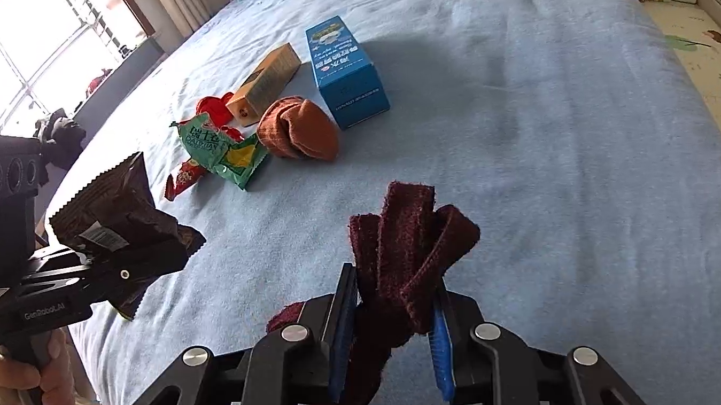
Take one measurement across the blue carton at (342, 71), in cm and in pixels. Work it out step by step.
Physical size ≈ 4.5 cm
Edge pixels: (316, 84), (369, 59)
Size in pixels = √((369 - 316)² + (84 - 59)²) = 59 px
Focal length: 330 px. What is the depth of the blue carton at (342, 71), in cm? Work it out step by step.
Distance = focal length × physical size / size in pixels = 330 × 4.5 / 59 = 25.2 cm
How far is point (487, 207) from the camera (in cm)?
17.4
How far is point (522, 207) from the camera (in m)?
0.166
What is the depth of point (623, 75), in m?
0.201
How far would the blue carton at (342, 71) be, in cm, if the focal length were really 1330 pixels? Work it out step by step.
Distance = focal length × physical size / size in pixels = 1330 × 4.5 / 59 = 101.4 cm
